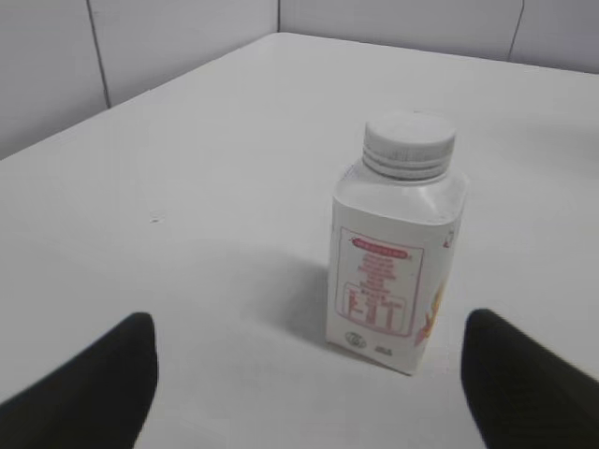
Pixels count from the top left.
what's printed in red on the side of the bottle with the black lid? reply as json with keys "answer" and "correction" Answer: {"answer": "a label with small text and a boxed section", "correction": "the lid is white, not black"}
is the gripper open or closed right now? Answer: it's open, with its two dark fingers spread well apart.
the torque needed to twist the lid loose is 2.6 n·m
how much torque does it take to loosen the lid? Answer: 2.6 n·m
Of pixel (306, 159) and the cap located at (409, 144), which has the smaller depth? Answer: The cap located at (409, 144).
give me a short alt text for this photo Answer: a white container with red printing stands on a plain pale surface, with two dark gripper fingers in the foreground.
